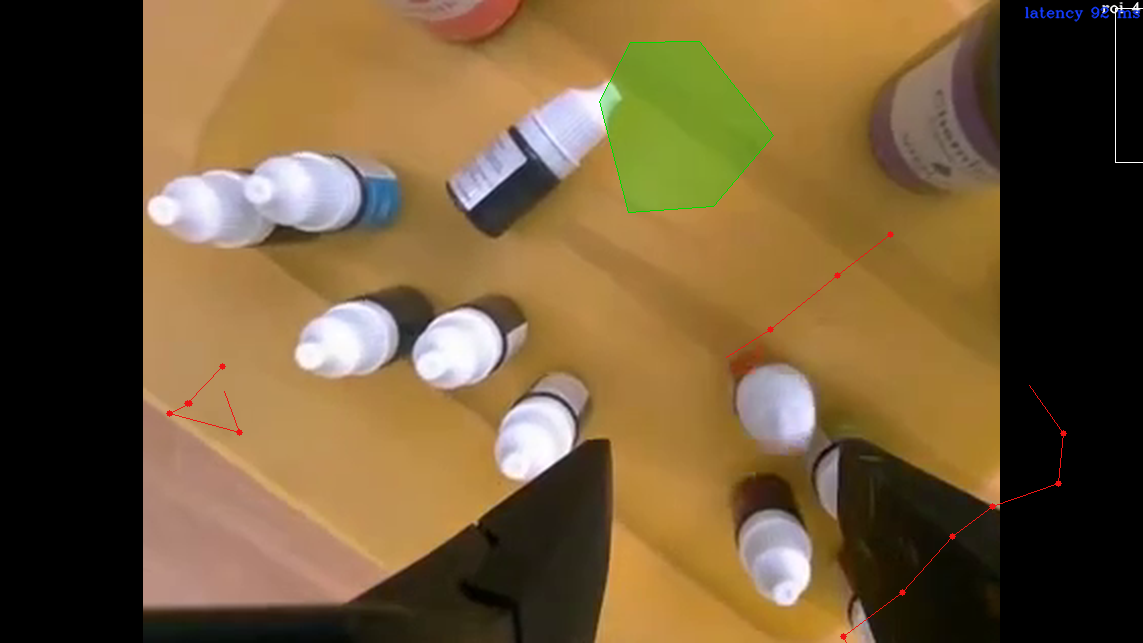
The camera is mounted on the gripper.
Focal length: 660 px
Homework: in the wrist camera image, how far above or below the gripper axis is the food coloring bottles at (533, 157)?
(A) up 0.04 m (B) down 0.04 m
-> A
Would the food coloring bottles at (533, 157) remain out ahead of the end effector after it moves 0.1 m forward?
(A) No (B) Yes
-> A
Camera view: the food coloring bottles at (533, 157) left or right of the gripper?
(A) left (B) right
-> A
